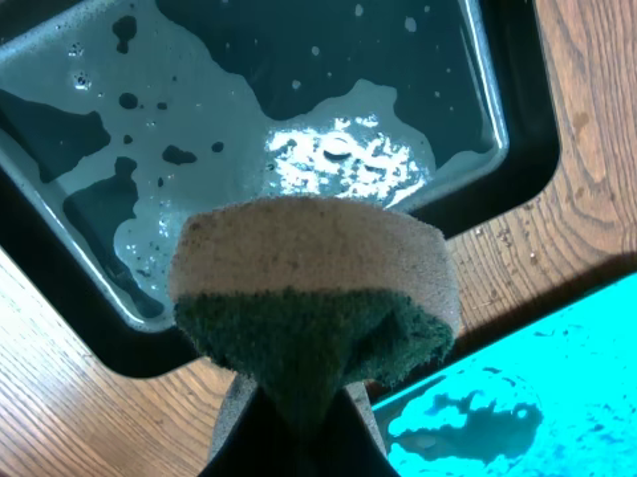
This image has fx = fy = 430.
Operator: For a 90 millimeters opening, is the sponge @ (316, 296) narrow enough?
Robot: yes
Operator: Now determine: the wet black tray @ (142, 353) or the sponge @ (316, 296), which is farther from the camera?
Robot: the wet black tray
